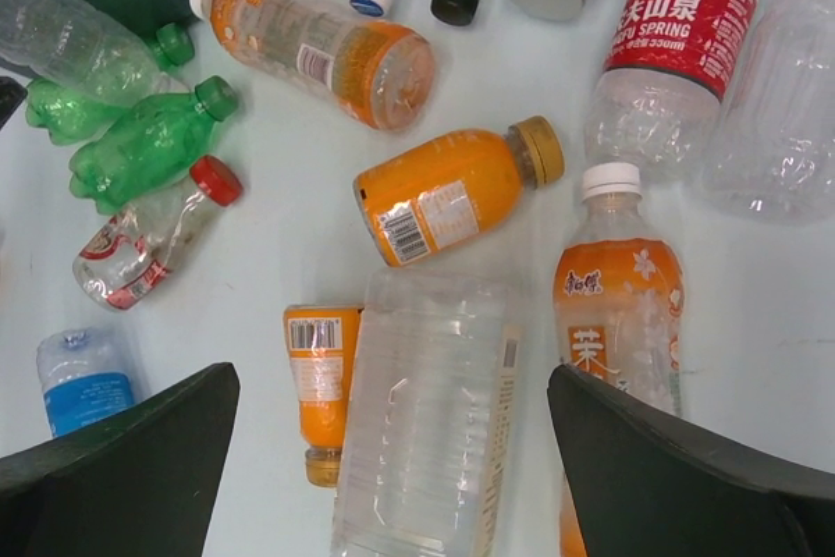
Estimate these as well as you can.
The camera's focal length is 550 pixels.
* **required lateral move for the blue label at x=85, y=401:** left
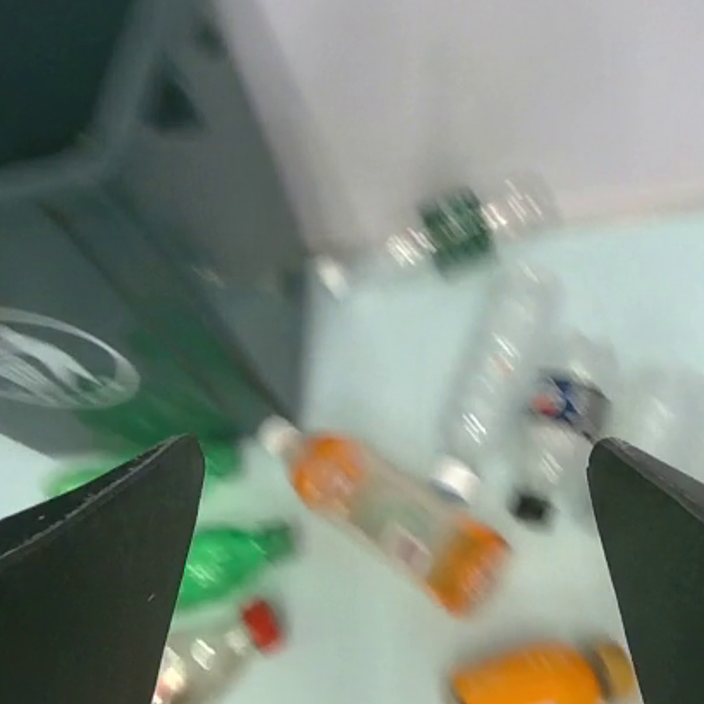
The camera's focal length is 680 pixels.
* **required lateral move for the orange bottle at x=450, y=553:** right
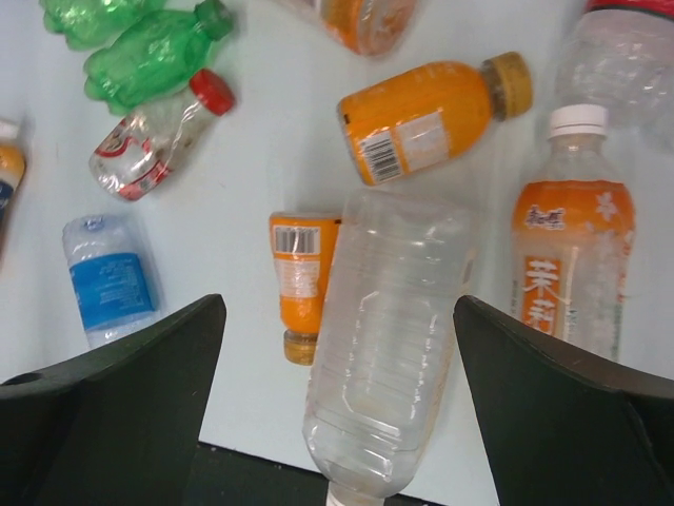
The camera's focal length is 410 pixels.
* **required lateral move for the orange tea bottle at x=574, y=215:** right
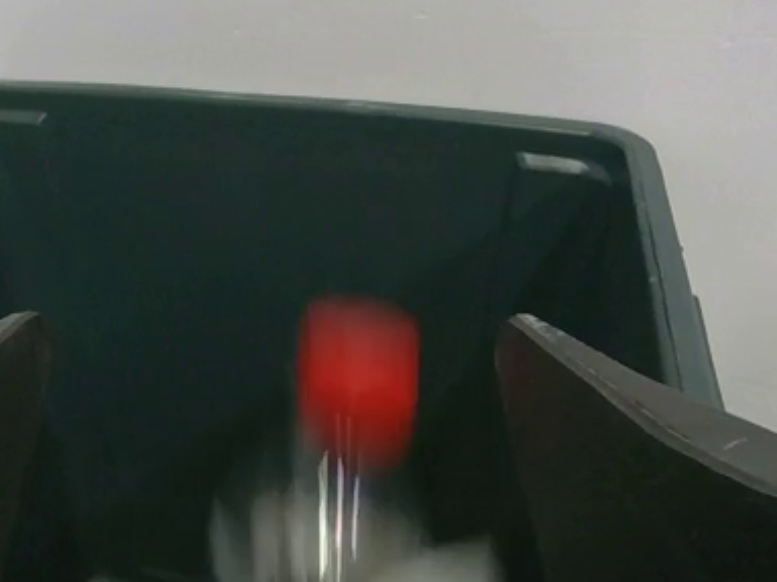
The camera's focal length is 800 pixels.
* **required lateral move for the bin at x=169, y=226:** left
